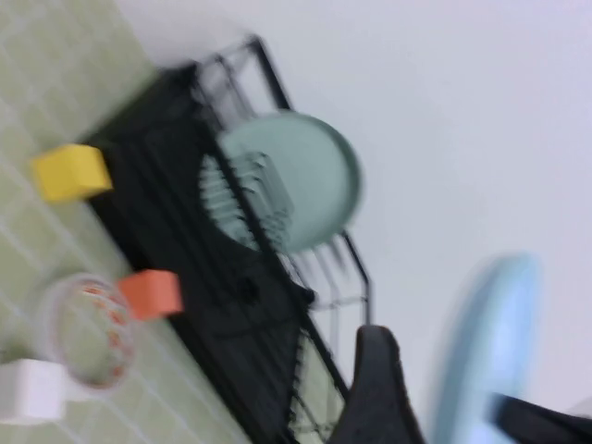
Of the spot at pixel (514, 103) and the spot at pixel (413, 231), the camera is closer to the spot at pixel (514, 103).
The distance from the camera to the spot at pixel (408, 68) is 0.70 metres.
In camera coordinates, the spot at pixel (125, 26) has a depth of 0.68 metres.
The distance from the spot at pixel (413, 231) to the spot at pixel (408, 68) is 0.24 metres.
The spot at pixel (495, 123) lies at roughly 0.72 metres from the camera.
Seen from the camera, the spot at pixel (346, 142) lies at a depth of 0.65 metres.
Seen from the camera, the spot at pixel (168, 341) lies at a depth of 0.55 metres.
Between the spot at pixel (346, 142) and the spot at pixel (168, 341), the distance is 0.30 metres.
